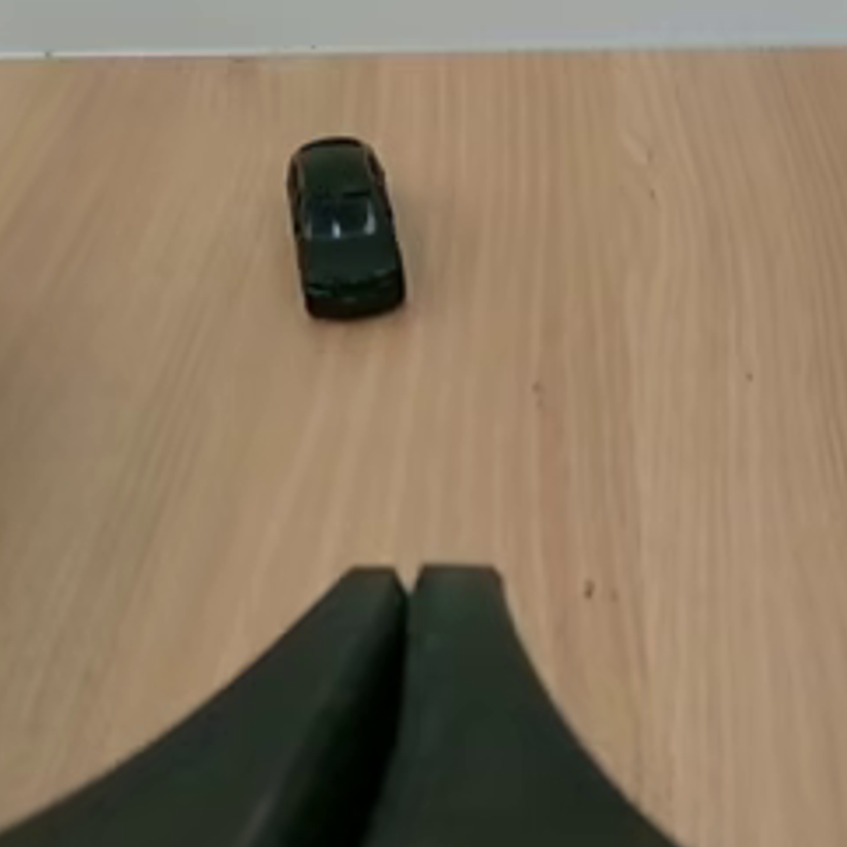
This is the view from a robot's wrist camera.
[request] What's the minimum gripper opening that fits around the small black car at <341, 208> in cm?
[reply] around 2.6 cm
[request] I'd like the distance from the camera to the small black car at <341, 208>. Measure in cm.
[reply] around 36.6 cm
